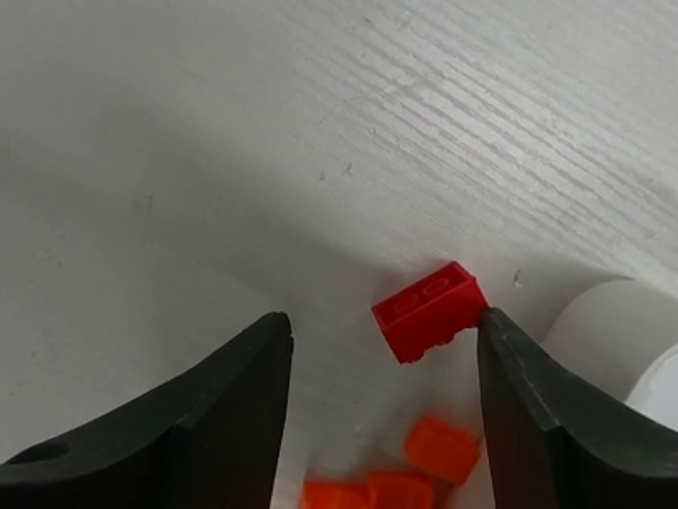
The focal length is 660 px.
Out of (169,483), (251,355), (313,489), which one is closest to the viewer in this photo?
(169,483)

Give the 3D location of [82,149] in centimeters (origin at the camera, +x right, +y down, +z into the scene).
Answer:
(-5.3, -2.2, 14.4)

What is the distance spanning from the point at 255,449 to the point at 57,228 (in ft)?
0.221

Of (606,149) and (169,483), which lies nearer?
(169,483)

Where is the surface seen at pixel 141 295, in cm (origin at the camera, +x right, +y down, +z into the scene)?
(-4.4, 0.9, 15.2)

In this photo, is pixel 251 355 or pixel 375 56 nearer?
pixel 251 355

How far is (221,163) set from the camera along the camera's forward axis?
14.7 centimetres

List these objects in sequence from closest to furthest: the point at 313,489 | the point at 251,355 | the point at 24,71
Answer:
1. the point at 251,355
2. the point at 24,71
3. the point at 313,489

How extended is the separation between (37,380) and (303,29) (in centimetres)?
9.8

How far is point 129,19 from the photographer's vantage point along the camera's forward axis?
0.455 ft

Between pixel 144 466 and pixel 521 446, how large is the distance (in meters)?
0.051

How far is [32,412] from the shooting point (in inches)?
6.16

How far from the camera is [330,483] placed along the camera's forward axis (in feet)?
0.550

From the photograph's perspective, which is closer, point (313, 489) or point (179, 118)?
point (179, 118)

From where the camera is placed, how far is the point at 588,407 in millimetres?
86

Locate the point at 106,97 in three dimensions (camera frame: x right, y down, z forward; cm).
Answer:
(-4.8, -3.3, 14.2)

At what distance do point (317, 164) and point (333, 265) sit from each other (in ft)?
0.077

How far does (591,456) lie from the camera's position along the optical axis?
6.6 cm

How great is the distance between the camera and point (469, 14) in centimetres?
14.4

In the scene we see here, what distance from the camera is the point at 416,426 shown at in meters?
0.166

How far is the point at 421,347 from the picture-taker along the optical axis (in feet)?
0.517

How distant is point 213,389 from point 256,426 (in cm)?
2.1

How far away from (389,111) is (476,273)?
44 mm
